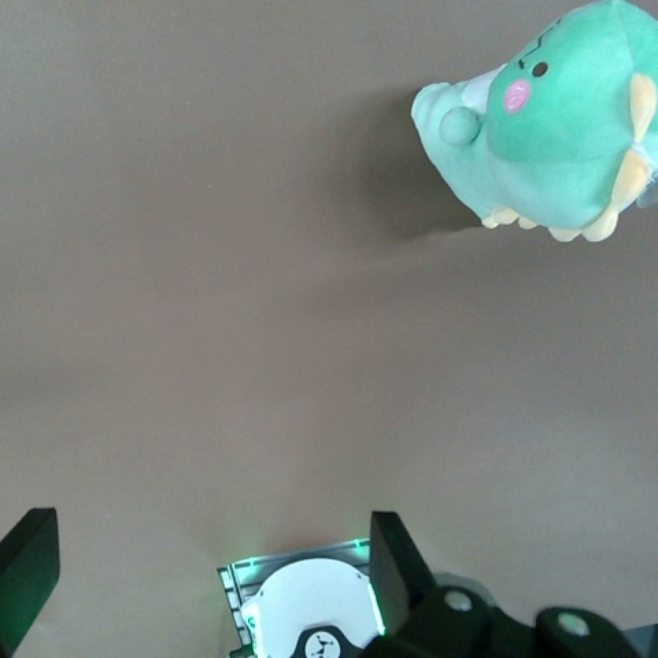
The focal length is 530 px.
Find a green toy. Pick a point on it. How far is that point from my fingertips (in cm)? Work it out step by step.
Where the fingertips would meet: pixel (219, 524), depth ≈ 16.4 cm
Green toy: pixel (566, 136), depth ≈ 29.7 cm
Forward = object depth − fingertip depth = 29.7 − 16.4 = 13.3 cm
Right of the fingertips ≈ 18.8 cm
Down from the fingertips ≈ -17.0 cm
Distance = √(forward² + right² + down²) = √(13.3² + 18.8² + (-17.0)²) = 28.6 cm
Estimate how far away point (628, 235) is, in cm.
50.8
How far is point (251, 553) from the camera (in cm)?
65.4
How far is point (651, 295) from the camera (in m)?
0.537
